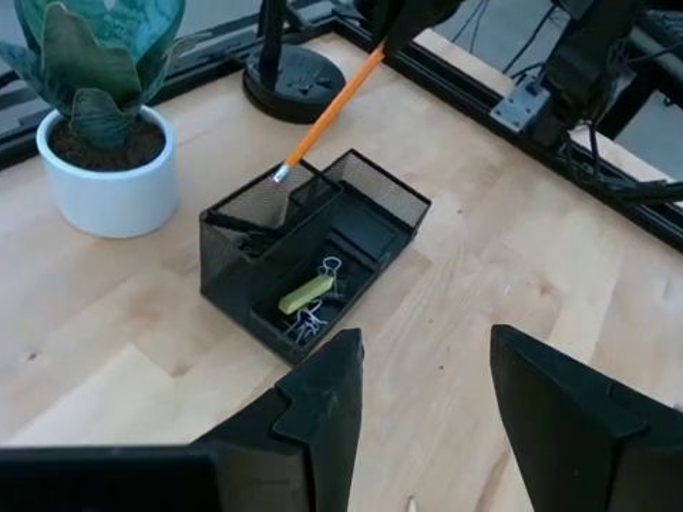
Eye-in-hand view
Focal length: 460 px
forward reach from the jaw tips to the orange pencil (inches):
9.0
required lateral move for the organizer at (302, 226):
left
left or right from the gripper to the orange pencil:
left
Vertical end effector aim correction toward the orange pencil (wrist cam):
up
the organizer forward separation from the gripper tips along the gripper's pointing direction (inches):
9.0
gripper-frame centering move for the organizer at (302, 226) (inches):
2.7 left; 1.4 down
